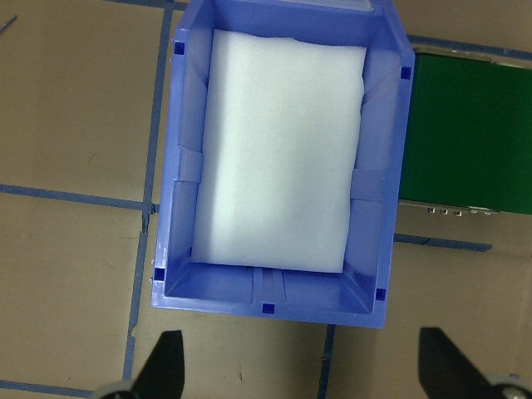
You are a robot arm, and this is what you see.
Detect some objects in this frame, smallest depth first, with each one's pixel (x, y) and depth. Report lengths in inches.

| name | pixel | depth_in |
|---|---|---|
| blue plastic bin | [357, 296] | 14.4 |
| green board | [469, 142] | 15.3 |
| white foam sheet | [283, 116] | 16.5 |

